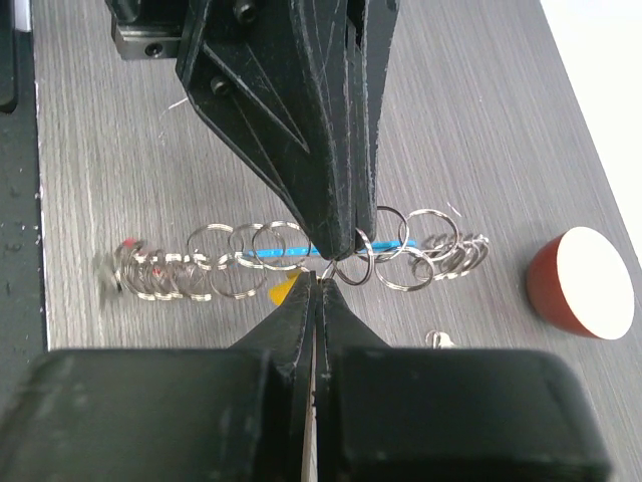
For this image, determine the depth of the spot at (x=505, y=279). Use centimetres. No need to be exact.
From the lens, the spot at (x=505, y=279) is about 43 cm away.
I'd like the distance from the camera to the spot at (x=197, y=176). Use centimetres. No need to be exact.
Seen from the camera, the spot at (x=197, y=176) lies at a depth of 31 cm.
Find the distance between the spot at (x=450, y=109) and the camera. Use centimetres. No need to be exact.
Along the camera's viewing axis, the spot at (x=450, y=109) is 47 cm out.
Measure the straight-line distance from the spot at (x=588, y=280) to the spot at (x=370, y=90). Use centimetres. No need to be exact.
The distance of the spot at (x=588, y=280) from the spot at (x=370, y=90) is about 39 cm.
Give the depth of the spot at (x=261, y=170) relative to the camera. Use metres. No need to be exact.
The spot at (x=261, y=170) lies at roughly 0.14 m from the camera.
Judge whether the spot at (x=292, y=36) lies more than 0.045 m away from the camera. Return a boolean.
true
